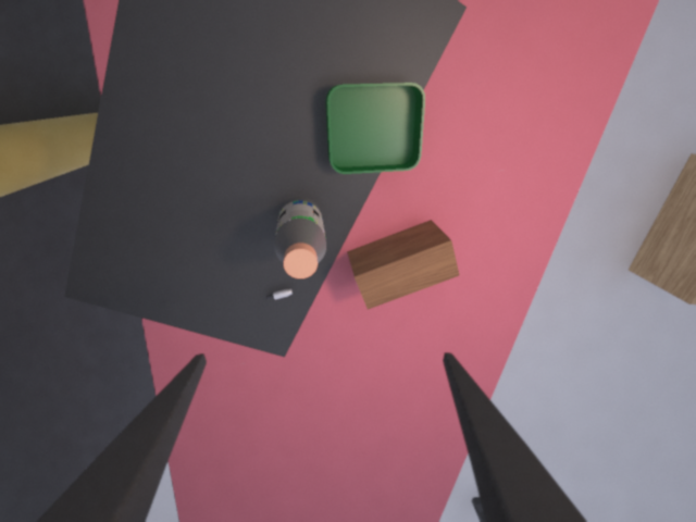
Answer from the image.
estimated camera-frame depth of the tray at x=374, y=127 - 37.7 cm
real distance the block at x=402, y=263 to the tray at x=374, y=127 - 15.4 cm
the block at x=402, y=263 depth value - 38.6 cm
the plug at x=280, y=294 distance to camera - 45.0 cm
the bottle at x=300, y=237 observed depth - 31.7 cm
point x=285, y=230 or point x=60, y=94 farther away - point x=60, y=94
